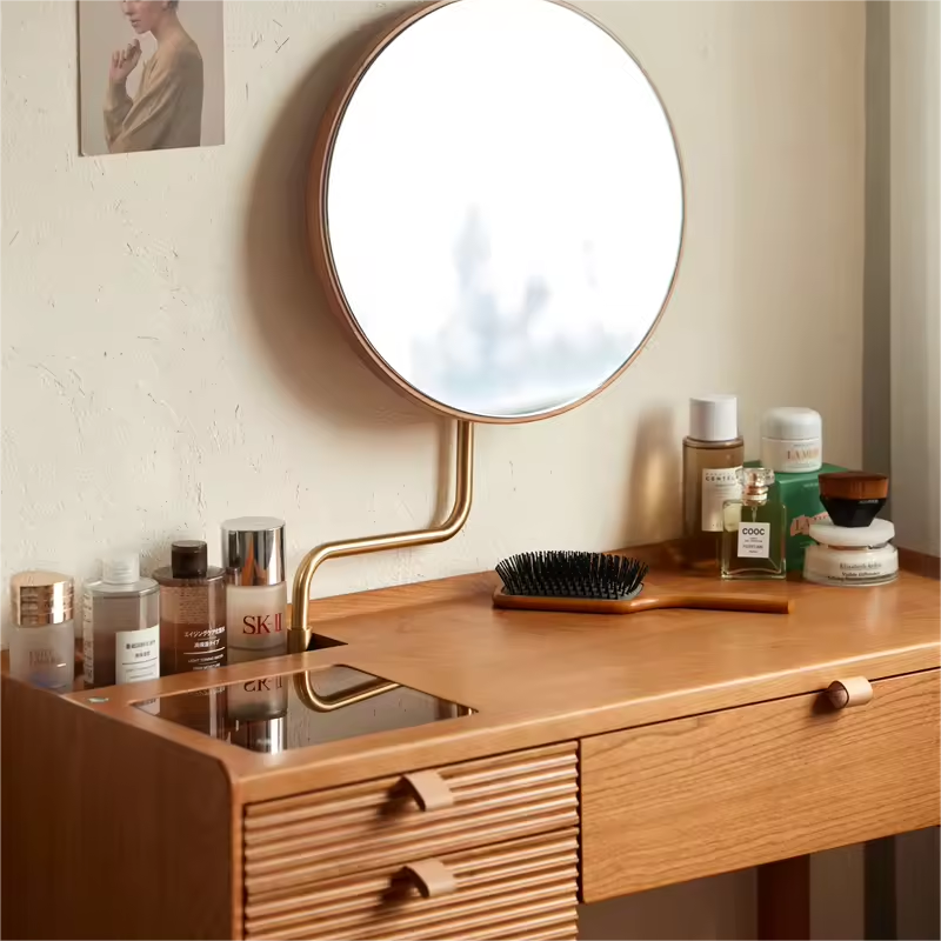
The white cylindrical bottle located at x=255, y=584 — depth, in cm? The camera is 195.3 centimeters from the white cylindrical bottle located at x=255, y=584.
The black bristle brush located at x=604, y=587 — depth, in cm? The camera is 208.2 centimeters from the black bristle brush located at x=604, y=587.
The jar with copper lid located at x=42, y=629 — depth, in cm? The camera is 186.4 centimeters from the jar with copper lid located at x=42, y=629.
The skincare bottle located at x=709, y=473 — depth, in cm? The camera is 221.0 centimeters from the skincare bottle located at x=709, y=473.
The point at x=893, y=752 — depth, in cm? The camera is 193.6 centimeters from the point at x=893, y=752.
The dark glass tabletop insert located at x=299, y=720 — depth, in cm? The camera is 178.1 centimeters from the dark glass tabletop insert located at x=299, y=720.
